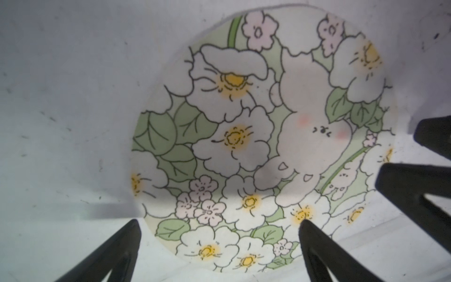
Prompt: Should the jaws be shifted right to match up with the thin round cream floral coaster at [243, 134]?
Response: Yep.

Prompt: Which direction along the image's vertical axis must the gripper shift to point at the thin round cream floral coaster at [243, 134]?
Response: Go up to aim at the thin round cream floral coaster at [243, 134].

Prompt: fingertips to the thin round cream floral coaster at [243, 134], forward component along the gripper's pointing direction only, in inches?
Response: It's 0.9 inches.

